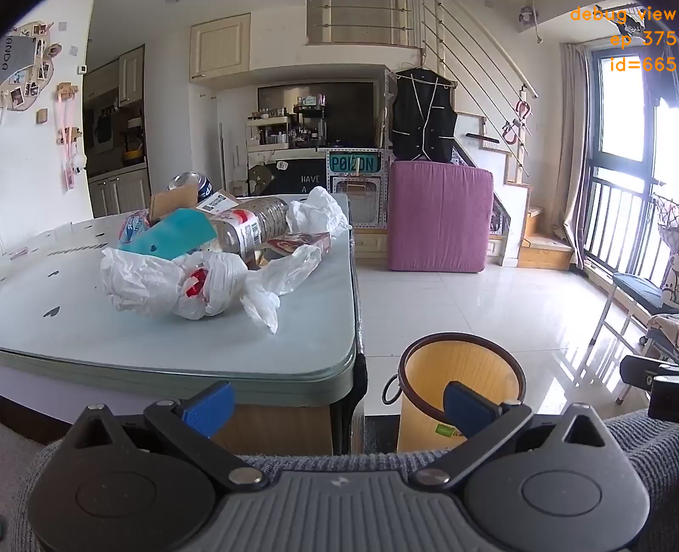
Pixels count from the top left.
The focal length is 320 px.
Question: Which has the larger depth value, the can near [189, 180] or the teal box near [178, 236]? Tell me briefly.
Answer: My answer is the can.

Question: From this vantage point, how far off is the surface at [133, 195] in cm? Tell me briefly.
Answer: Around 218.8 centimetres.

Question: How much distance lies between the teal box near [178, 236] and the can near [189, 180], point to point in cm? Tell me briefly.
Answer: Somewhere around 26.5 centimetres.

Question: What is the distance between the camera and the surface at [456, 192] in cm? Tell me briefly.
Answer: Roughly 194.2 centimetres.

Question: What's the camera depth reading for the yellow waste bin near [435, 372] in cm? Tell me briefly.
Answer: About 67.9 centimetres.

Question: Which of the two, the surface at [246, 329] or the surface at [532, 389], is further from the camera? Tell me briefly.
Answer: The more distant is the surface at [532, 389].

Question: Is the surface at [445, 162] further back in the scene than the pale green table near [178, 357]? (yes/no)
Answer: yes

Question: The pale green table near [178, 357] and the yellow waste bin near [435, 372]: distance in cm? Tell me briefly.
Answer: Approximately 58.9 centimetres.

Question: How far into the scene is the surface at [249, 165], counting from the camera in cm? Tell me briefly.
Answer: Around 217.5 centimetres.

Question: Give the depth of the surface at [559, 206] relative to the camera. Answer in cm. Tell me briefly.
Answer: Close to 234.6 centimetres.

